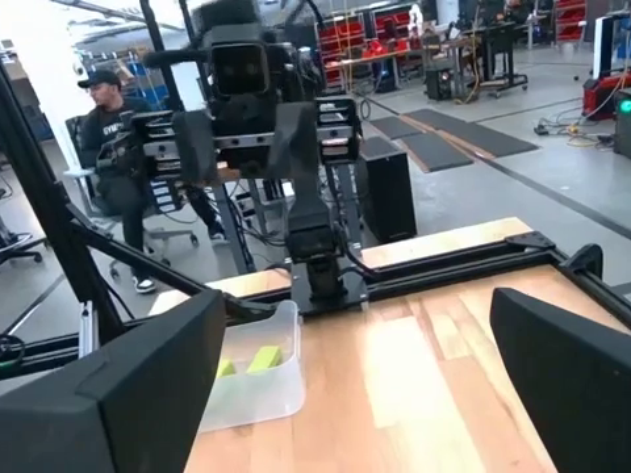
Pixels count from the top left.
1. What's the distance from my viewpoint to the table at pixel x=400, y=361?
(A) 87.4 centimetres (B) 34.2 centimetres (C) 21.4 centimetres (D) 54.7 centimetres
(D)
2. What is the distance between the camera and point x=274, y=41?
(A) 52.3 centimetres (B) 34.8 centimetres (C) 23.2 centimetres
(B)
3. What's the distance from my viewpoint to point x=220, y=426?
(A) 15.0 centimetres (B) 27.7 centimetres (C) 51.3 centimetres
(C)
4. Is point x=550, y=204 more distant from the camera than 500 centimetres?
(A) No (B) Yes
(A)
